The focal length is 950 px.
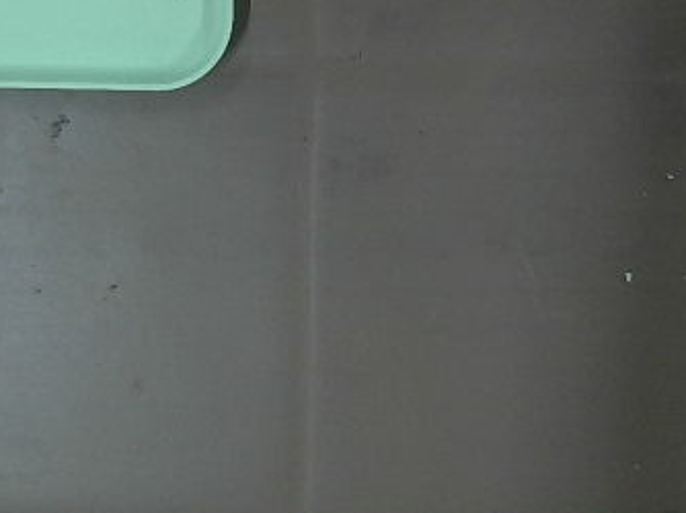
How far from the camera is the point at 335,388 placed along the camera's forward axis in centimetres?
48.6

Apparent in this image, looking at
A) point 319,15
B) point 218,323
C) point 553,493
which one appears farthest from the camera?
point 553,493

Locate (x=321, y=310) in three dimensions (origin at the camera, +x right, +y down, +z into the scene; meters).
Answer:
(-0.011, 0.027, 0.476)

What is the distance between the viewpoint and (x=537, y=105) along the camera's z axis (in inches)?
17.95

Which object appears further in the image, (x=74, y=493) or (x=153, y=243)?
(x=74, y=493)

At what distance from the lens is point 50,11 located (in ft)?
1.404

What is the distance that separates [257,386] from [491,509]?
14.0cm

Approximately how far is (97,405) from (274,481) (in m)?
0.099

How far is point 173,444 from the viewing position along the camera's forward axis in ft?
1.603

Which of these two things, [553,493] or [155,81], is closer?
[155,81]

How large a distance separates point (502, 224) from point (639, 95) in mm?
90

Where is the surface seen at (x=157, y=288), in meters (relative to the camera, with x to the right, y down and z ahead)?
(-0.092, 0.016, 0.467)

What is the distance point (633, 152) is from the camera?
465 mm

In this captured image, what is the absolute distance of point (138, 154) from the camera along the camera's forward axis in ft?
1.475

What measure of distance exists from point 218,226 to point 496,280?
0.140 meters

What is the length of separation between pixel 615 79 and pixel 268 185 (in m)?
0.174

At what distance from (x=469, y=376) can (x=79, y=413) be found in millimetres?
198

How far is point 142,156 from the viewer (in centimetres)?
45.0

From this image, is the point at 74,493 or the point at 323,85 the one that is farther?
the point at 74,493

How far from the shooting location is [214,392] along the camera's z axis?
0.483 metres

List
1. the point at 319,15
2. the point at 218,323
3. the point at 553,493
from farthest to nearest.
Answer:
1. the point at 553,493
2. the point at 218,323
3. the point at 319,15

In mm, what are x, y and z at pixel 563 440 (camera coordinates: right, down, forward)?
(113, 94, 502)

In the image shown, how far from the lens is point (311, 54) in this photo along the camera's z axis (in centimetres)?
44.3
